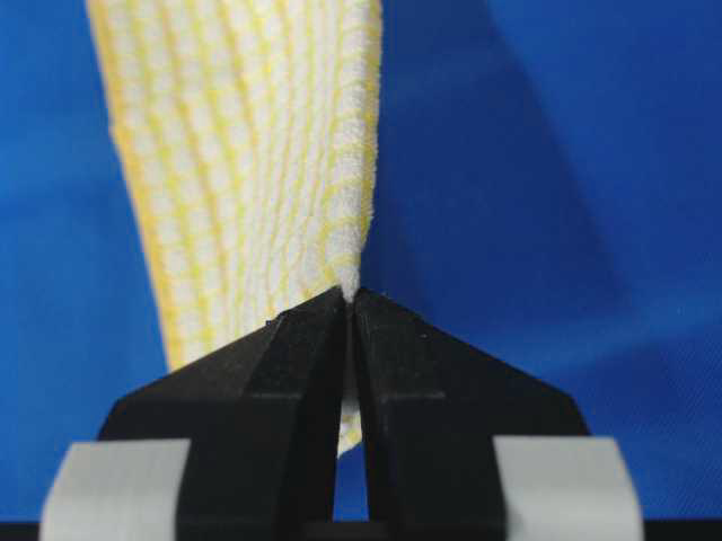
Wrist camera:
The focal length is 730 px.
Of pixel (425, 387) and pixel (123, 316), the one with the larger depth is pixel (123, 316).
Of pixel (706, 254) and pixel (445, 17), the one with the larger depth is pixel (445, 17).
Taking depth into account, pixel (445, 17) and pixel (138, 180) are 143mm apart.
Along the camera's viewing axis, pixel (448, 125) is 291mm out.
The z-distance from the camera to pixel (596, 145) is 279mm.
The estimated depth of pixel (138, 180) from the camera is 297mm.
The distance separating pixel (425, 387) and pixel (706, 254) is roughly 207mm.
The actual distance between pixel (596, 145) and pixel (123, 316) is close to 195mm.
